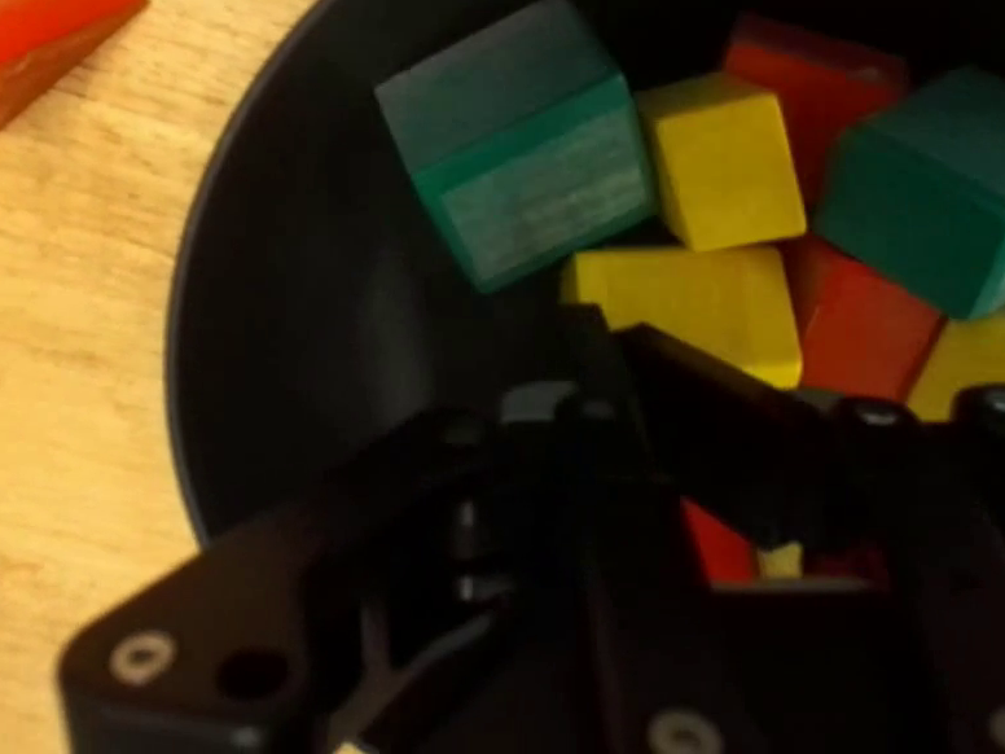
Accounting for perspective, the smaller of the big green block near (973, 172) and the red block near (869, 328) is the red block.
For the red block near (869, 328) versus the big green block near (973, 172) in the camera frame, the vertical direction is down.
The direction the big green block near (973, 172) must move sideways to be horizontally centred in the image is left.
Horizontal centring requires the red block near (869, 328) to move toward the left.
